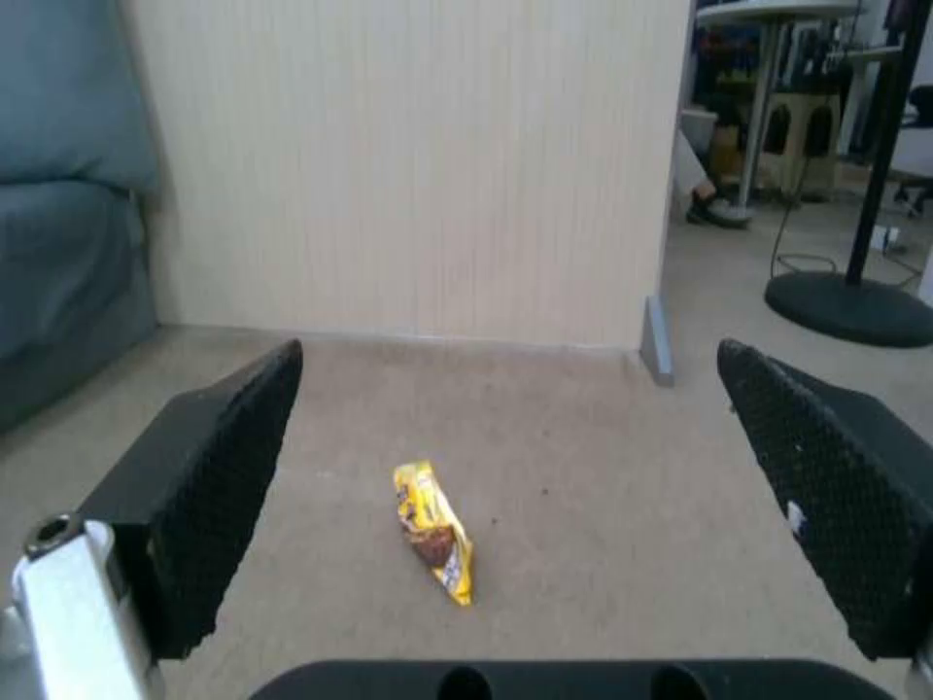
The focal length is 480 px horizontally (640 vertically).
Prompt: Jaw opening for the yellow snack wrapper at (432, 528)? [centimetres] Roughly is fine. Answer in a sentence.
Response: Side to side, the width of the yellow snack wrapper at (432, 528) is about 7 cm.

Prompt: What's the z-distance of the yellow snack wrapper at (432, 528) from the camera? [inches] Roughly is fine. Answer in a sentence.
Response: The yellow snack wrapper at (432, 528) lies at roughly 25 in from the camera.

